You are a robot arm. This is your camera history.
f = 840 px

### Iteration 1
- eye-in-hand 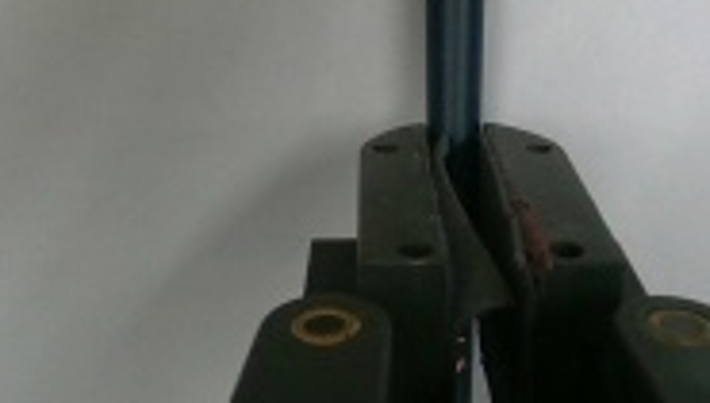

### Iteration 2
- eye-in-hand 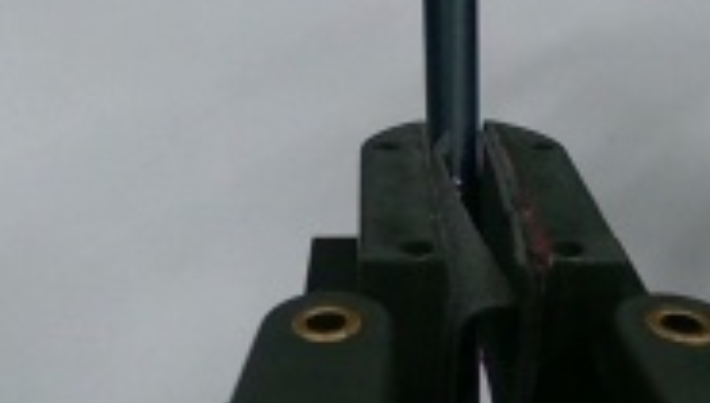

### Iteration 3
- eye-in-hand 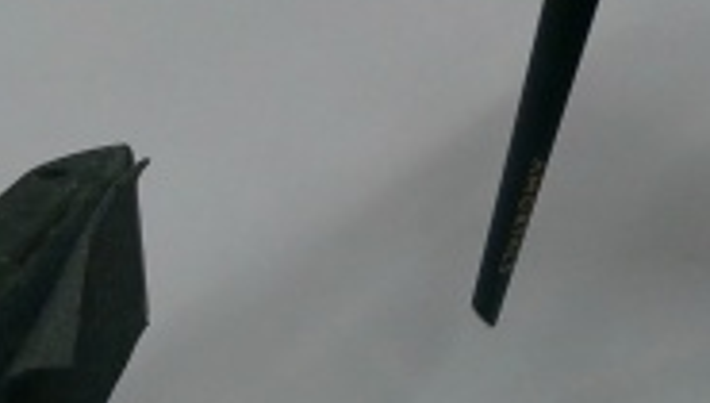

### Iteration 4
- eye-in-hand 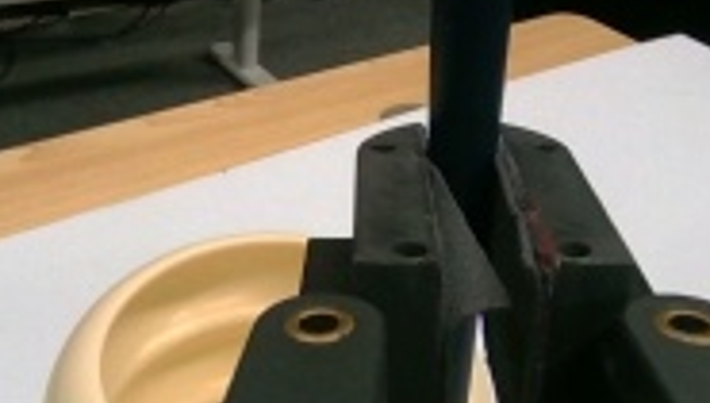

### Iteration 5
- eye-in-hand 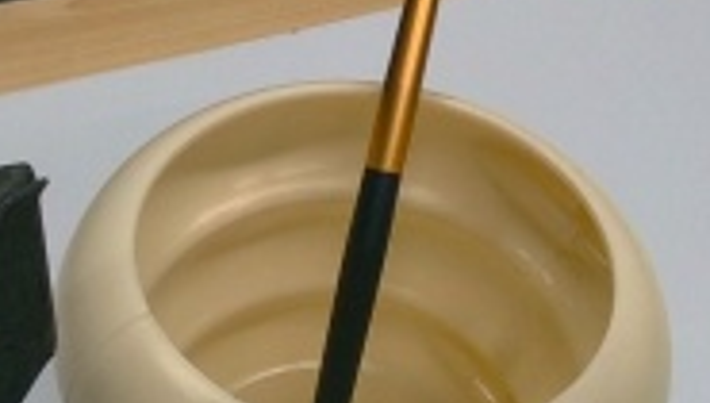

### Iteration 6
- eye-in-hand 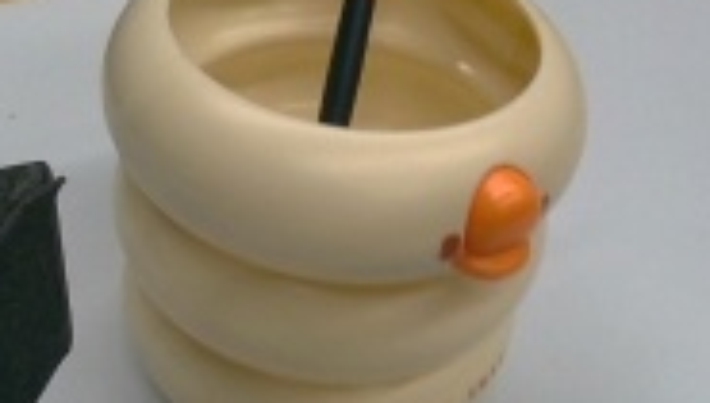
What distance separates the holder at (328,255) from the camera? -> about 15.0 centimeters
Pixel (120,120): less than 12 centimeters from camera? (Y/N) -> N
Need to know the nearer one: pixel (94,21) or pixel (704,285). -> pixel (704,285)
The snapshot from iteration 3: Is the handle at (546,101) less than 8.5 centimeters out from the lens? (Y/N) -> N
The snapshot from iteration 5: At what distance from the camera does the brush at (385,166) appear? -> about 15.9 centimeters
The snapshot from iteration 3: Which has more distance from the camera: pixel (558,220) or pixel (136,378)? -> pixel (558,220)
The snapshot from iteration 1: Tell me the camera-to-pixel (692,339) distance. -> about 6.9 centimeters
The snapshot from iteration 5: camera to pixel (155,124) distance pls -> about 30.6 centimeters
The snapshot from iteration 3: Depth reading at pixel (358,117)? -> about 24.6 centimeters
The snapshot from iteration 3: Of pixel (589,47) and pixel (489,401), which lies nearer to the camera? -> pixel (489,401)
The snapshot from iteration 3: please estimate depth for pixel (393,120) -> about 24.6 centimeters
